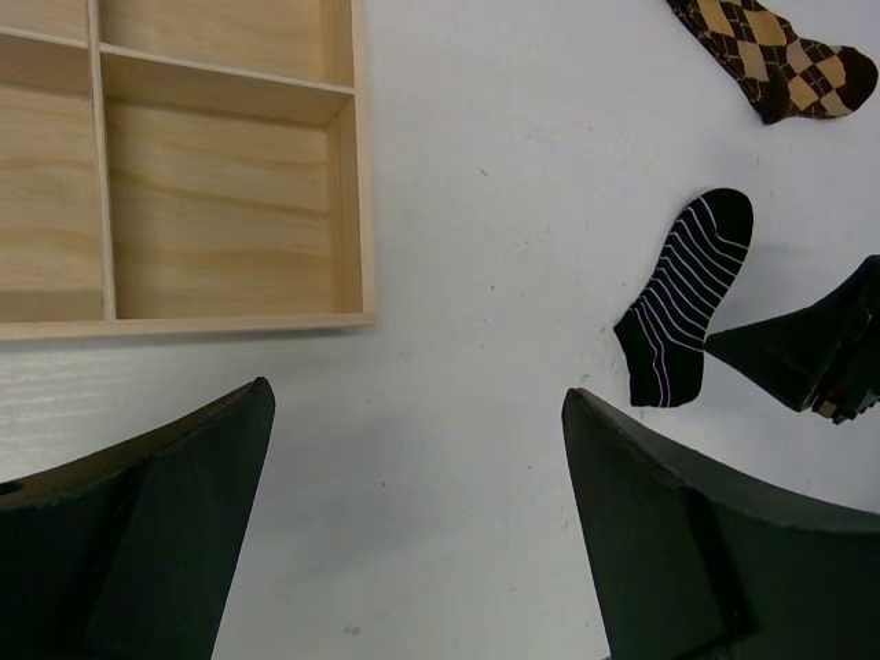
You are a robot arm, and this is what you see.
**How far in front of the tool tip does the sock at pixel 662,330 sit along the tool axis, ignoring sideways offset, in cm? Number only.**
19.7

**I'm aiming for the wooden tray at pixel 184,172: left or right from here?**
left

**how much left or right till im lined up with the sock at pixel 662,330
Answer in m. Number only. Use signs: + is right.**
+0.183

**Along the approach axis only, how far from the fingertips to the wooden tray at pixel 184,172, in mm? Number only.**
145

